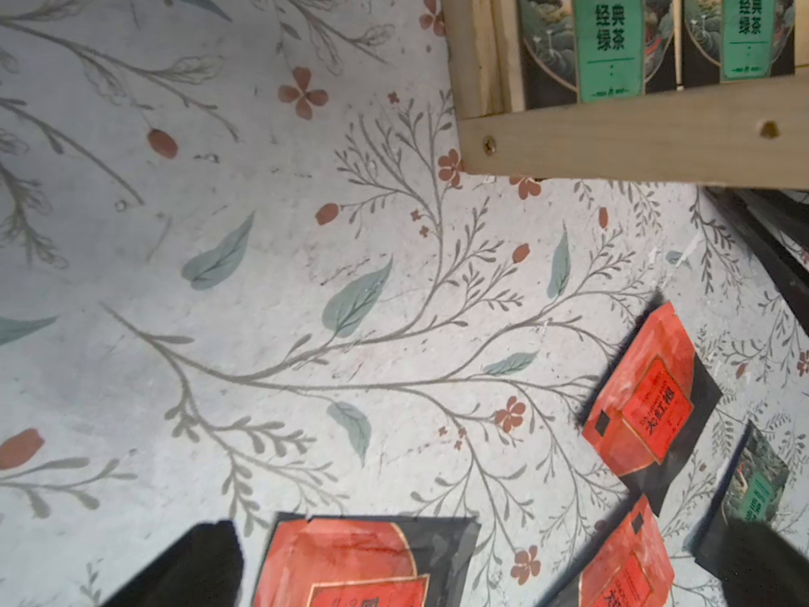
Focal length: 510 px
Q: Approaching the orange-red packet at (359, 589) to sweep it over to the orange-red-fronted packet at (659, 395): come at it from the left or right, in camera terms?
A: Left.
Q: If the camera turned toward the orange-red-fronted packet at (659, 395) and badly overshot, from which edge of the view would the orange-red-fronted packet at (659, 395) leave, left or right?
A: Left.
